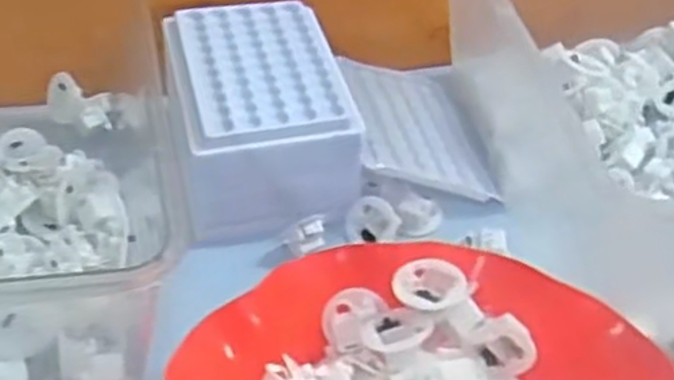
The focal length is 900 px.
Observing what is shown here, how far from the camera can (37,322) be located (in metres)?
0.393

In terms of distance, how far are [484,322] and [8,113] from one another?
1.103ft

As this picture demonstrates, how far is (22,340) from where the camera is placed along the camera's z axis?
390 millimetres

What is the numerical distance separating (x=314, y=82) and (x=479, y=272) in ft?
0.501

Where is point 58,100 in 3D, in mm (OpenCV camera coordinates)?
(-178, -57, 565)

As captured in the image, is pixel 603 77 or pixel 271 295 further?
pixel 603 77

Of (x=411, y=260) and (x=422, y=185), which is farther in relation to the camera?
(x=422, y=185)

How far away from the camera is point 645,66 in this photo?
62.6 centimetres

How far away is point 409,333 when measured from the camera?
419 millimetres

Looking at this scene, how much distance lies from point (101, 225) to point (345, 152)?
0.140 meters

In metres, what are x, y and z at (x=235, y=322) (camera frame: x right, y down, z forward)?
(-0.047, 0.061, 0.411)

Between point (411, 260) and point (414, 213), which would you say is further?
point (414, 213)

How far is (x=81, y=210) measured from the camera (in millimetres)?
461

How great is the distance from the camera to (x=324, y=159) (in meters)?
0.502

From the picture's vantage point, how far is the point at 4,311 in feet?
1.262

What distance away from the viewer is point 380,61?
66.8cm

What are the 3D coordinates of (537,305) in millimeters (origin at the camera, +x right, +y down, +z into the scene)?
(92, 53, 429)

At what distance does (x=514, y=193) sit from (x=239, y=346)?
209mm

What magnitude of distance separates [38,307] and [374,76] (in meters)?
0.301

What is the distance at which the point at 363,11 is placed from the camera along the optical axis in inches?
26.00

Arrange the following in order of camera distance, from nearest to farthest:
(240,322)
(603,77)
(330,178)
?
(240,322), (330,178), (603,77)

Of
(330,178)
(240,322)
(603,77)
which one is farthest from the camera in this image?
(603,77)
